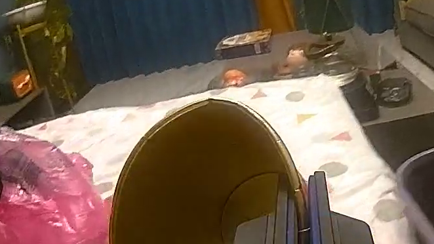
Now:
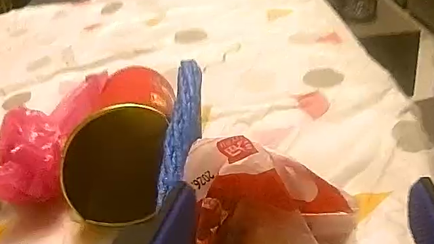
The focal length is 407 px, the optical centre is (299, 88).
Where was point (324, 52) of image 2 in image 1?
[337, 148]
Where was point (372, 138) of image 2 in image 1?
[359, 213]
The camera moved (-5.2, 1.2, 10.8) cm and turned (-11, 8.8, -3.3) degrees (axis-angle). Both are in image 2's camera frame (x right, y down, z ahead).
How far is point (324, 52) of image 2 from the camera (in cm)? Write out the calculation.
Same point in image 1: (337, 148)
Lens distortion: small
Corrected for the turn = (337, 148) rotated by (11, -8.8, 3.3) degrees = (273, 70)
Parallax in x = 273 - 324 = -51 px
Pixels from centre = 273 - 299 = -26 px
Depth = (focal length * move right - pixels from centre * move ahead) / parallax = (407 * (-5.2) - (-26) * 10.8) / (-51) = (-2116.4 - (-280.8)) / (-51) = -1835.6 / (-51) = 36.0 cm
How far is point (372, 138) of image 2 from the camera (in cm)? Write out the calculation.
Same point in image 1: (359, 213)
Lens distortion: too large to triangulate
Depth by eye ~ 25.0 cm
